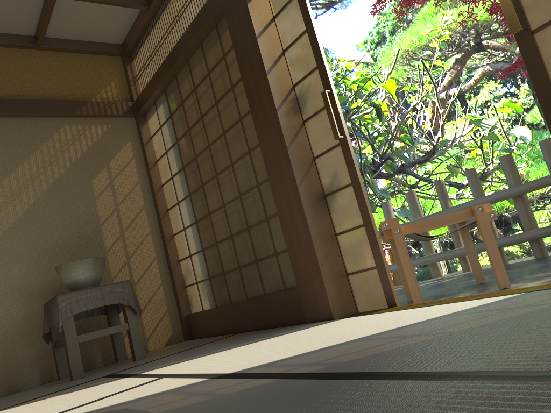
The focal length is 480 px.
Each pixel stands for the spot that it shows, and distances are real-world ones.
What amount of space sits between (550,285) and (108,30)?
4.26 meters

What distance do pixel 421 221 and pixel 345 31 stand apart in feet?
22.7

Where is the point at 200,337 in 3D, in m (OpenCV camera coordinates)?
(-0.66, 1.16, 4.22)

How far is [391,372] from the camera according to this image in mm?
1121

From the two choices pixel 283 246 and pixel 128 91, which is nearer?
pixel 283 246

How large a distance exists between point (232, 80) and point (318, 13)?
21.8 ft

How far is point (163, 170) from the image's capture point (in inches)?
179

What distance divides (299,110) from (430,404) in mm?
2427

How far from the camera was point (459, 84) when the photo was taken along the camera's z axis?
26.7 feet

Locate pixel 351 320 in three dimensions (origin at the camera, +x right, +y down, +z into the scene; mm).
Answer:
(384, 577, 2408)

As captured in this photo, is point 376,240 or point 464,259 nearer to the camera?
point 376,240

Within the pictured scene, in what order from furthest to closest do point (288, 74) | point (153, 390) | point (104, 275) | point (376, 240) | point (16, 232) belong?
point (104, 275) > point (16, 232) > point (288, 74) > point (376, 240) > point (153, 390)

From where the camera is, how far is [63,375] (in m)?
3.58

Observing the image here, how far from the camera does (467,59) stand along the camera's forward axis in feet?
26.4

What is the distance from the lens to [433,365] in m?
1.09

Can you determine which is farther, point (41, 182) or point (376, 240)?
point (41, 182)

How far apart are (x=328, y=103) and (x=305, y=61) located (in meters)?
0.39

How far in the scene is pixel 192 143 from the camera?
404 cm

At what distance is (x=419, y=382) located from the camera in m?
0.98

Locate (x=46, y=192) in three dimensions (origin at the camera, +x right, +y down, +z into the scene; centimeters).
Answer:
(-196, -12, 408)

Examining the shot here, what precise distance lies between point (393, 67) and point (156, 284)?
6.29 meters

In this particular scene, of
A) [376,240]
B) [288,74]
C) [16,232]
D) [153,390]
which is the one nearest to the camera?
[153,390]

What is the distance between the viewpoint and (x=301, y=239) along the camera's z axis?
2885mm
